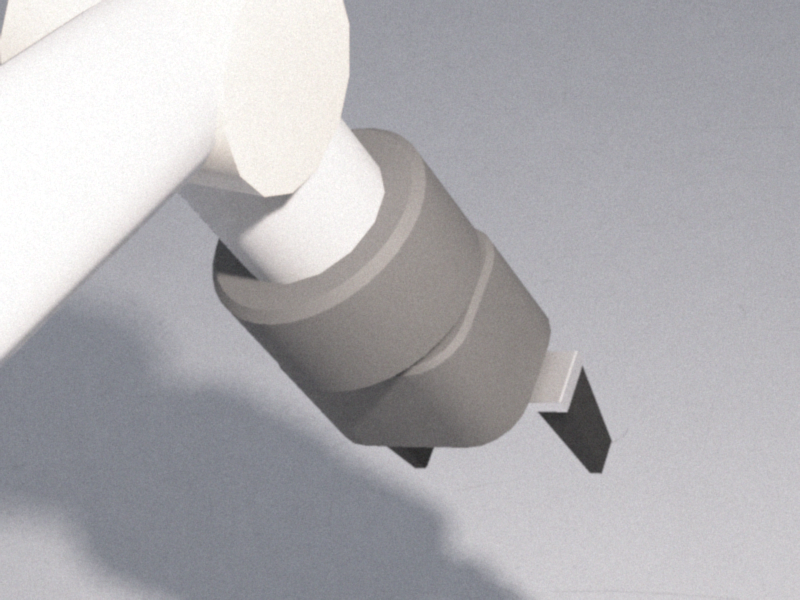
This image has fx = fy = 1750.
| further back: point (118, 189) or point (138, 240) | point (138, 240) |
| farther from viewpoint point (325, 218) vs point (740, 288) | point (740, 288) |
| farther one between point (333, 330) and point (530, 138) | point (530, 138) |
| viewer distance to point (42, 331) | 114.0 cm |
